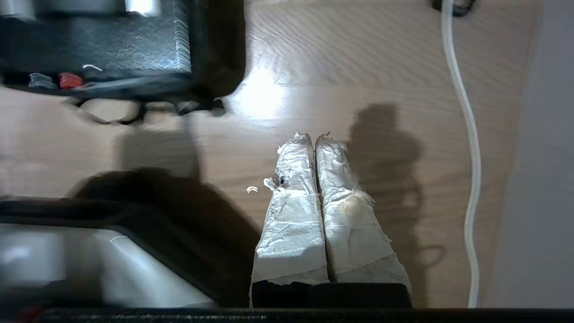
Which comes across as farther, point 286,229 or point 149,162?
point 149,162

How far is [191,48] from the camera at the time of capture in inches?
14.29

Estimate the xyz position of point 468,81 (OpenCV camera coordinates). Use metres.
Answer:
(0.309, -0.139, 0.495)

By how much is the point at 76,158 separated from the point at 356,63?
57.6cm

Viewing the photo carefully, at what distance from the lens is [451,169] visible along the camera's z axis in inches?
20.79

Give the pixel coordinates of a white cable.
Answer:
[475,148]

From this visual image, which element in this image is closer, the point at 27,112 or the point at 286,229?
the point at 286,229

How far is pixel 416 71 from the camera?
49.8 cm

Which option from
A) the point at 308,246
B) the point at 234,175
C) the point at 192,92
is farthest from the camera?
the point at 234,175

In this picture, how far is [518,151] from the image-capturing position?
0.505 m

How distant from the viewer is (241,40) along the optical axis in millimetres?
509

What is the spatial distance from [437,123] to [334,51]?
0.728ft

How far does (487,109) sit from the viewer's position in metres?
0.502

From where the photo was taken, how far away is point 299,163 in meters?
0.097

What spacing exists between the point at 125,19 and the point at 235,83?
20.2cm

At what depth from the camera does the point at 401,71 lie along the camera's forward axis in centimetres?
50.0

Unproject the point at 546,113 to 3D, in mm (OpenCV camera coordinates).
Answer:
(401, -76, 448)

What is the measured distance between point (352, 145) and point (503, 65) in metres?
0.284
